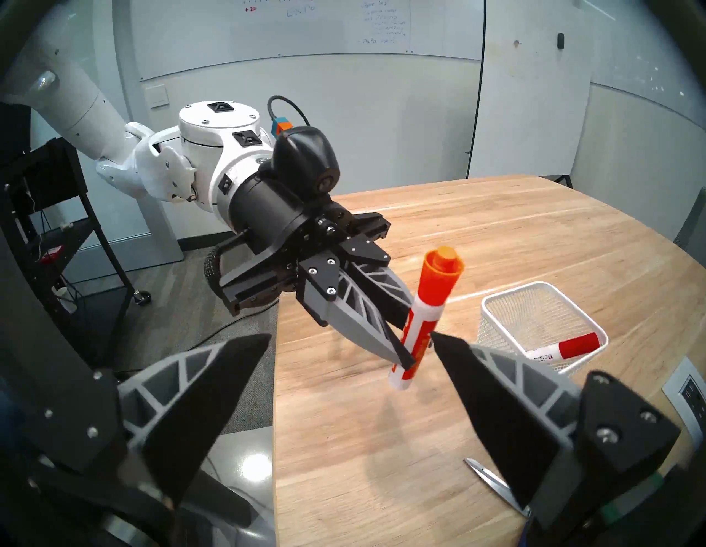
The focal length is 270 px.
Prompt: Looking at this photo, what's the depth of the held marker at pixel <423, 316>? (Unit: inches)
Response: 5.5 inches.

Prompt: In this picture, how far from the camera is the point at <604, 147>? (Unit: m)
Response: 1.913 meters.

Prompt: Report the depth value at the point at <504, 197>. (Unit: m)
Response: 0.751 meters.

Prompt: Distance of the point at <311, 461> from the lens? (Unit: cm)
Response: 23.8 centimeters.

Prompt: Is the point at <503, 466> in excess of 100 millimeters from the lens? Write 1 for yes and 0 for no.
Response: 0

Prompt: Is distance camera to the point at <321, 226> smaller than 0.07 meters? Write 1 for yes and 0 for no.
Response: 0

